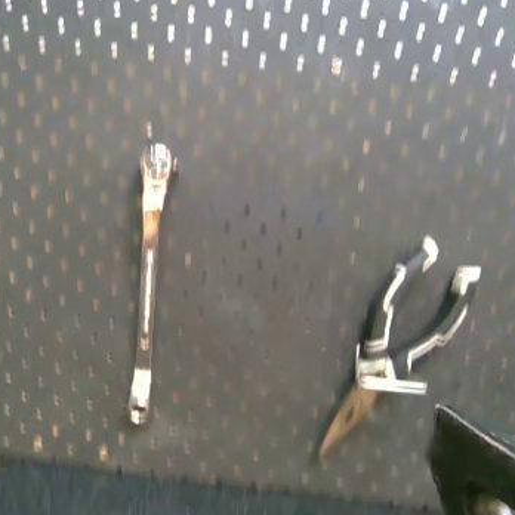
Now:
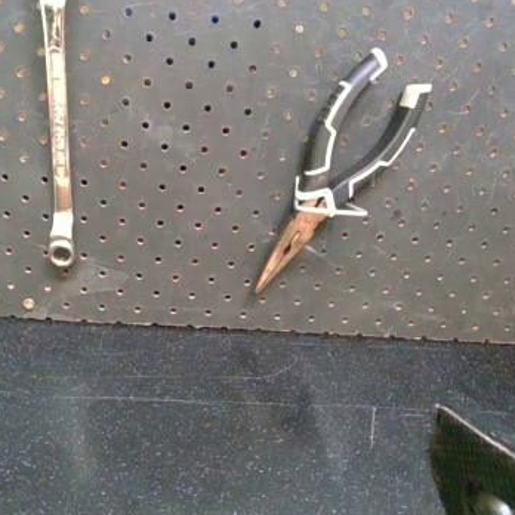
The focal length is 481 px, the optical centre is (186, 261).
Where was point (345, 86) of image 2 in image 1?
[401, 269]
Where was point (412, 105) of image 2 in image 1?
[462, 290]
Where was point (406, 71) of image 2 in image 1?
[455, 260]
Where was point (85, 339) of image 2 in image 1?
[152, 493]
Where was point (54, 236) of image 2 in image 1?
[132, 394]
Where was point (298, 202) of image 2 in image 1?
[359, 370]
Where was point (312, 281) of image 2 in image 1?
[375, 449]
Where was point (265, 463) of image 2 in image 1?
out of view
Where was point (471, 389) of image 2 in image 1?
out of view
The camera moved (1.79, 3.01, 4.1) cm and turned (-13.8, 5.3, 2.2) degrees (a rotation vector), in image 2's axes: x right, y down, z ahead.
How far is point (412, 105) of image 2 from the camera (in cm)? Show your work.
Match in image 1: (462, 290)
Lens distortion: small
Corrected for the turn = (462, 290) rotated by (13.8, -5.3, -2.2) degrees = (408, 165)
Parallax in y = 165 - 105 = 60 px
Pixels from centre = 165 - 261 = -96 px
Depth = (focal length · move down - pixels from centre · move ahead) / parallax = (481 · 3.01 - (-96) · 4.1) / 60 = (1447.81 - (-393.6)) / 60 = 1841.41 / 60 = 30.7 cm
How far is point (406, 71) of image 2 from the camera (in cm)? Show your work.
Match in image 1: (455, 260)
Lens distortion: small
Corrected for the turn = (455, 260) rotated by (13.8, -5.3, -2.2) degrees = (404, 135)
Parallax in y = 135 - 71 = 64 px
Pixels from centre = 135 - 261 = -126 px
Depth = (focal length · move down - pixels from centre · move ahead) / parallax = (481 · 3.01 - (-126) · 4.1) / 64 = (1447.81 - (-516.6)) / 64 = 1964.41 / 64 = 30.7 cm
